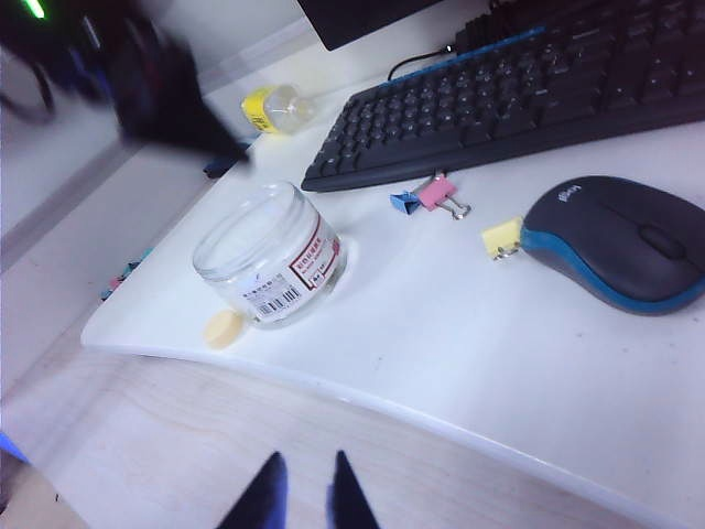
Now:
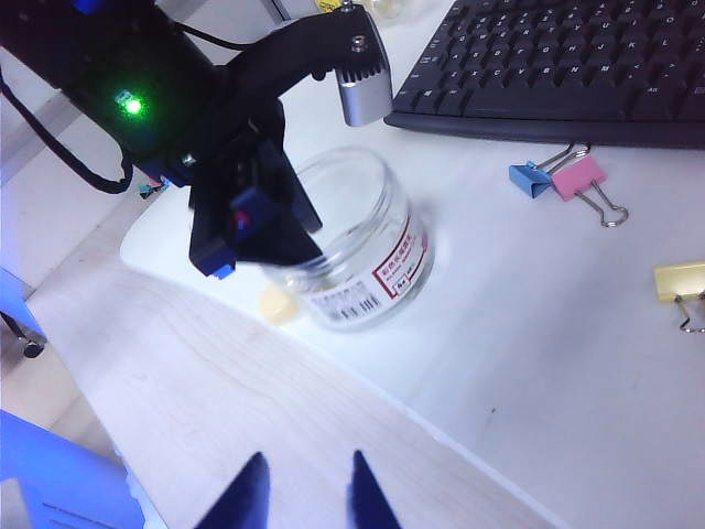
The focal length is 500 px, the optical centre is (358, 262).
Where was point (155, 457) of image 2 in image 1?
[112, 510]
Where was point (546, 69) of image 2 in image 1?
[410, 127]
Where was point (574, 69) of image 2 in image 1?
[428, 123]
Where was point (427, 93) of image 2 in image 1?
[330, 160]
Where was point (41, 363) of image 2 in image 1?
[7, 516]
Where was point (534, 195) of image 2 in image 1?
[409, 212]
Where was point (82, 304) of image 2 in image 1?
[45, 402]
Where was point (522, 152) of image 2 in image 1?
[400, 187]
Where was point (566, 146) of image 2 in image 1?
[430, 176]
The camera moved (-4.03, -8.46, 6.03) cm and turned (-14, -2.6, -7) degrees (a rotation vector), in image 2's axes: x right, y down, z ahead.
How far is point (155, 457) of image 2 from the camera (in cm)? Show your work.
Match in image 1: (112, 510)
Lens distortion: small
With the camera's turn undone = (112, 510) rotated by (14, 2.6, 7) degrees = (138, 342)
Disparity in y = 342 − 457 = -115 px
Pixels from centre = 342 − 262 = 80 px
Depth = (focal length × move down − pixels from centre × move ahead) / disparity = (500 × (-8.46) − 80 × 6.03) / (-115) = (-4230 − 482.4) / (-115) = -4712.4 / (-115) = 41.0 cm
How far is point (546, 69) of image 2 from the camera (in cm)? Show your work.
Match in image 1: (410, 127)
Lens distortion: small
With the camera's turn undone = (410, 127) rotated by (14, 2.6, 7) degrees = (466, -8)
Disparity in x = 466 − 546 = -80 px
Pixels from centre = 466 − 358 = 108 px
Depth = (focal length × move right − pixels from centre × move ahead) / disparity = (500 × (-4.03) − 108 × 6.03) / (-80) = (-2015 − 651.24) / (-80) = -2666.24 / (-80) = 33.3 cm
